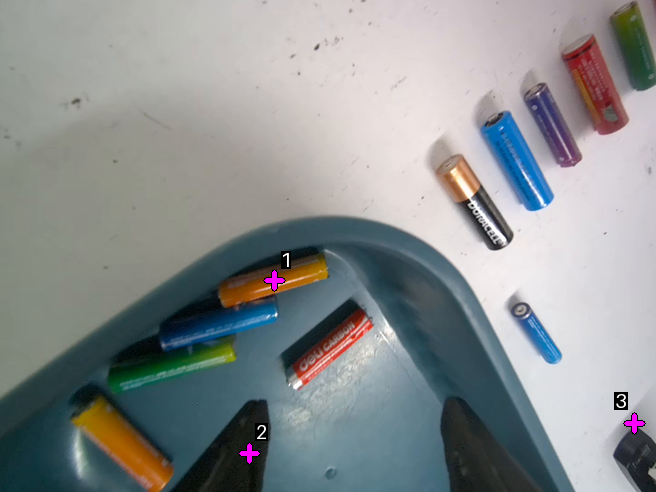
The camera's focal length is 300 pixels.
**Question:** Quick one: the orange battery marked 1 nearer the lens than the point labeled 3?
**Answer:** Yes.

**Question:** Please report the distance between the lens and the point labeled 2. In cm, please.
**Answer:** 8.3 cm.

